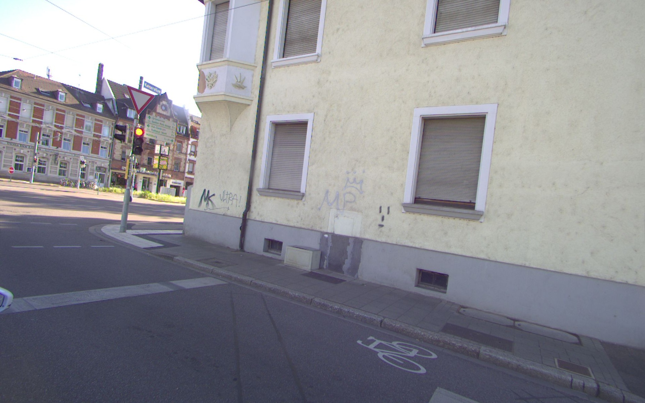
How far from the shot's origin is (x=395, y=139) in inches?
276

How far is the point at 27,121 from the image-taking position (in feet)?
148

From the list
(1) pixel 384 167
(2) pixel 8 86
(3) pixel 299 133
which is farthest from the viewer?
(2) pixel 8 86

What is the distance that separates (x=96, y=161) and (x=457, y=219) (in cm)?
6090

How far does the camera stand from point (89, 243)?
7.97m

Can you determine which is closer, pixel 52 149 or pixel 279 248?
pixel 279 248

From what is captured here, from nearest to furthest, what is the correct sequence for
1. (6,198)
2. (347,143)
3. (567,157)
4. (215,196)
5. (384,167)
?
(567,157)
(384,167)
(347,143)
(215,196)
(6,198)

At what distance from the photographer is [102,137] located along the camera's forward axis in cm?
5314

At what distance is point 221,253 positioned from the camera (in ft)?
27.5

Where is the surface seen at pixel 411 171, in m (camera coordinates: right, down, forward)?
(1.79, -0.77, 6.81)

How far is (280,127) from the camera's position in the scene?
8884 mm

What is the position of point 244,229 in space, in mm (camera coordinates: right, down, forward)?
(-2119, 482, 8860)

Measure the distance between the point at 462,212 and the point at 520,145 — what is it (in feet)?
4.88

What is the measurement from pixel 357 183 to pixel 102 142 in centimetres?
5925

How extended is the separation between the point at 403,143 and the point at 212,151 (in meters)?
5.93

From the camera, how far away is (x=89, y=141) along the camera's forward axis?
5170 cm

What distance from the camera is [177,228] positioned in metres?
12.7

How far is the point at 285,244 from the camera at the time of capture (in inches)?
325

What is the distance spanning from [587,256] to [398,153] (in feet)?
11.9

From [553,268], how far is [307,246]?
485cm

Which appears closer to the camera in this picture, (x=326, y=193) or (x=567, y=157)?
(x=567, y=157)

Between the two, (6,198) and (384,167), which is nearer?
(384,167)

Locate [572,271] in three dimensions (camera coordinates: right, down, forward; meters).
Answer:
(4.01, 0.95, 5.35)
